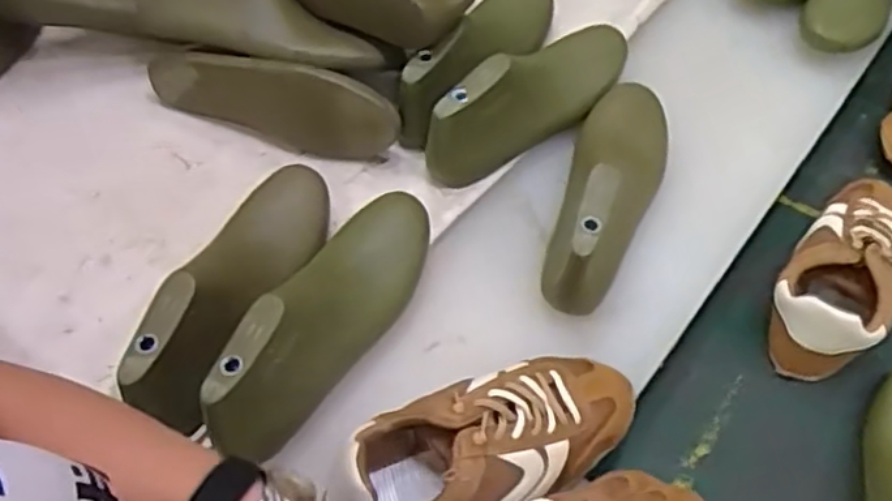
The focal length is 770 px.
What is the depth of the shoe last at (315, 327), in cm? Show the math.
Edges: (422, 204), (210, 441)
Actual span ≈ 26.2 cm
Apparent span = √((422 − 210)² + (441 − 204)²) = 318 px
Distance = focal length × actual span / apparent span = 770 × 26.2 / 318 = 63.4 cm
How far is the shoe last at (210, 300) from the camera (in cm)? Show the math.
Edges: (309, 167), (145, 412)
Actual span ≈ 24.4 cm
Apparent span = √((309 − 145)² + (412 − 167)²) = 295 px
Distance = focal length × actual span / apparent span = 770 × 24.4 / 295 = 63.7 cm
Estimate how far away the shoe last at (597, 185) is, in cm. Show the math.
Edges: (638, 83), (576, 314)
Actual span ≈ 22.2 cm
Apparent span = √((638 − 576)² + (314 − 83)²) = 239 px
Distance = focal length × actual span / apparent span = 770 × 22.2 / 239 = 71.5 cm
